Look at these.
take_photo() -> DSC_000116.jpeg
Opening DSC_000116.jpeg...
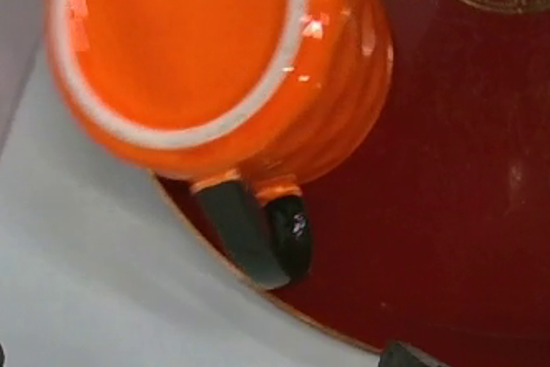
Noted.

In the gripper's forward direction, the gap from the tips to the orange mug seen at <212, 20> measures 2.5 inches.
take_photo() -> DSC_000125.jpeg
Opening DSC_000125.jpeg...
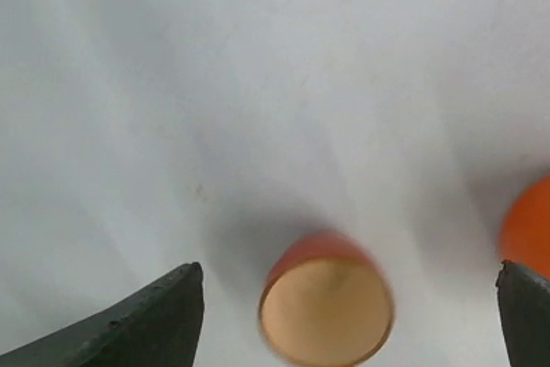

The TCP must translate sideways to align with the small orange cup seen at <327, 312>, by 0.6 inches left.
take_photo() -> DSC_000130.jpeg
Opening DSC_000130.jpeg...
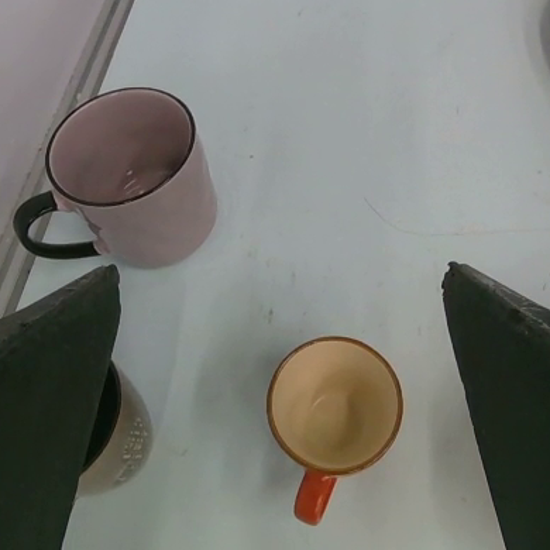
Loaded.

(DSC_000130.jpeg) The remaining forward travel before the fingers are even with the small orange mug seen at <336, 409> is 1.2 inches.
